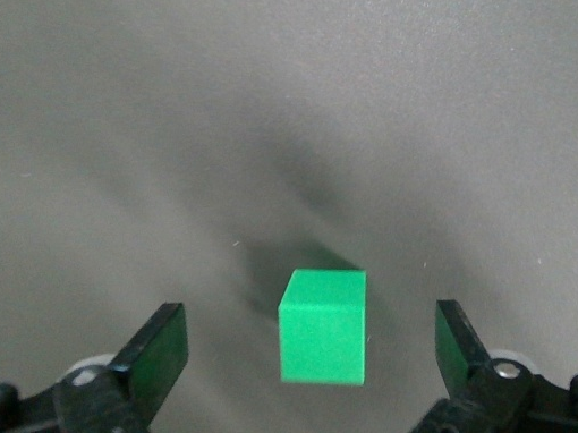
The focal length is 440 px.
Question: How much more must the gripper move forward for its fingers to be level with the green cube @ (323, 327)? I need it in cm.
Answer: 1

